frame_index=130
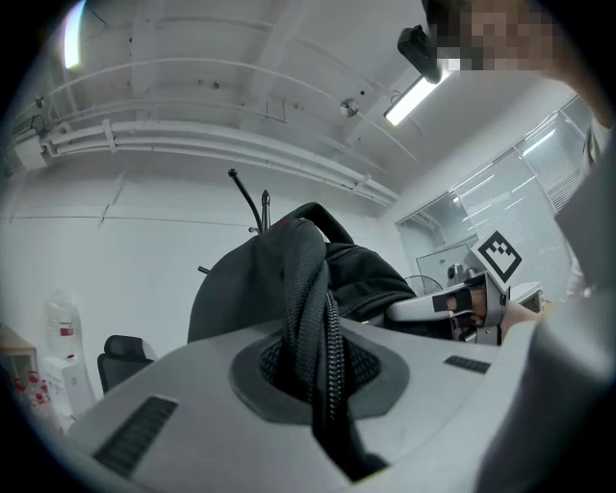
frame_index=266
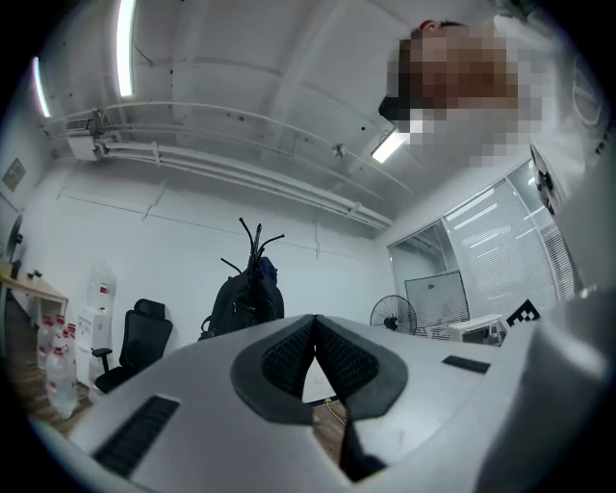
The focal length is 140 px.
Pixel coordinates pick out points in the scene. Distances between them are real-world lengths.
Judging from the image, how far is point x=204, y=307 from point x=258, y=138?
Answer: 2.56 m
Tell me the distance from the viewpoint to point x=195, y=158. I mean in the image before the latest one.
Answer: 1.33 m
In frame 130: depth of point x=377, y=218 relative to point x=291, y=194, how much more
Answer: 0.75 m
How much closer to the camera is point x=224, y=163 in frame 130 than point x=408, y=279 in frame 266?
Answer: 0.75 m
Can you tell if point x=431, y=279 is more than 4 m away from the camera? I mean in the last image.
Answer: no
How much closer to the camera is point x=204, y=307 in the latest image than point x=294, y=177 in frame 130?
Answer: 0.68 m
